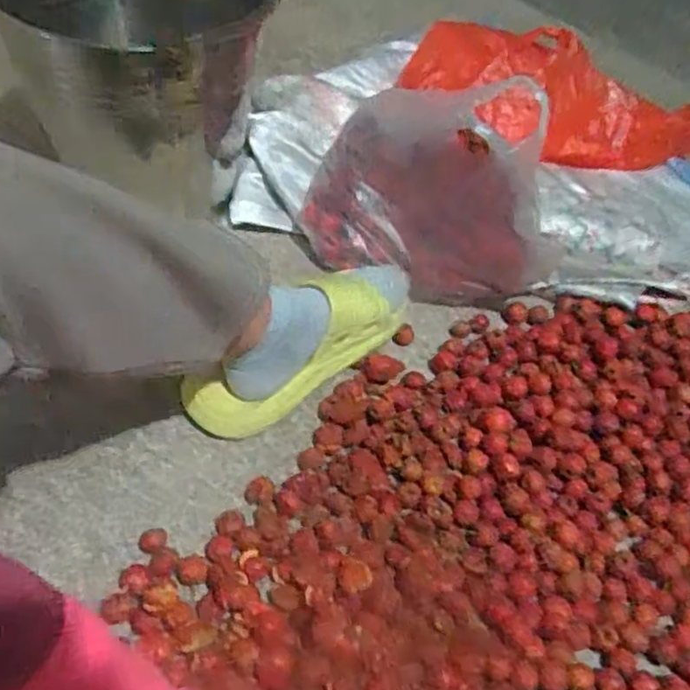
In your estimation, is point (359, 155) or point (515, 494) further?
point (359, 155)

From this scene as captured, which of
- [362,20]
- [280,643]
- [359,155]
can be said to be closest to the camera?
[280,643]

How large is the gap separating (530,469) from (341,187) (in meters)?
0.348

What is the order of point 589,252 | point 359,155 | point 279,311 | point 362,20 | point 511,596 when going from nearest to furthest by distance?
point 511,596
point 279,311
point 359,155
point 589,252
point 362,20

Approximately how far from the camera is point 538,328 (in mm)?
732

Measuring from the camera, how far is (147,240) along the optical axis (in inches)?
16.20

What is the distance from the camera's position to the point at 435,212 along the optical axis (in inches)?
27.63

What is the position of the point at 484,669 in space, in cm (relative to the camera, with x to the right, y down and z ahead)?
(10.3, 24.0, 50.8)

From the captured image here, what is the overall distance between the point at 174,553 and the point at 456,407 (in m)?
0.288

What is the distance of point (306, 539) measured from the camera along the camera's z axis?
0.566 metres

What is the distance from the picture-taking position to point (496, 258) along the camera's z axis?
704mm

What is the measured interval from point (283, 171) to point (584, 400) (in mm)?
416

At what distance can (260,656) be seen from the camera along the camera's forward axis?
1.589 feet

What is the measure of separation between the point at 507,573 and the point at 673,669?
14.2cm

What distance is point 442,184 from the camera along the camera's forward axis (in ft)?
2.236

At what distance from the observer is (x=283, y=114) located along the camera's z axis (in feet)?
2.602

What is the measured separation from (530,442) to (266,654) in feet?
0.983

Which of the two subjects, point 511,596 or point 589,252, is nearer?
point 511,596

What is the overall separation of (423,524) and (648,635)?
0.644ft

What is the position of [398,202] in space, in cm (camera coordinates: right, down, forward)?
(5.5, -14.7, 70.6)

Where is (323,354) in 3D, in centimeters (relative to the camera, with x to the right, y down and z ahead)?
(-2.1, 0.9, 64.7)

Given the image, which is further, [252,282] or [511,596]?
[511,596]

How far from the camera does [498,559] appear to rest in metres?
0.572
